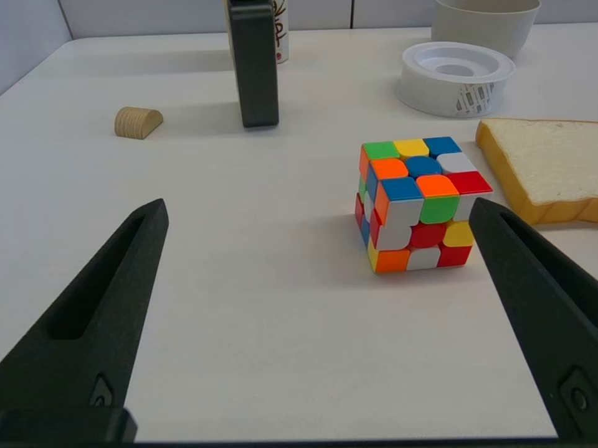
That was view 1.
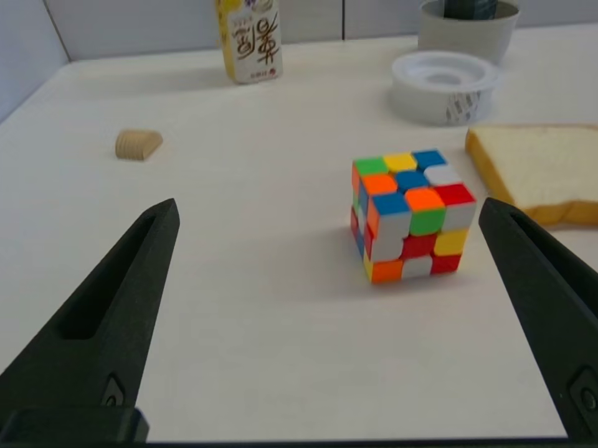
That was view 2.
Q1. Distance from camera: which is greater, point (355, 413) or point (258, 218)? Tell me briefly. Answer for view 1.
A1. Point (258, 218), it's more distant.

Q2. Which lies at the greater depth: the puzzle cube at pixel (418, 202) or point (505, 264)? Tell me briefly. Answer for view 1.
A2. It's the puzzle cube at pixel (418, 202).

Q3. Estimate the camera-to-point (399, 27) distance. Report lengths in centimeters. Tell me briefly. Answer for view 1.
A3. Its depth is about 57.2 cm.

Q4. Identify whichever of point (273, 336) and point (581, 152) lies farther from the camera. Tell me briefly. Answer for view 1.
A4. Looks like point (581, 152).

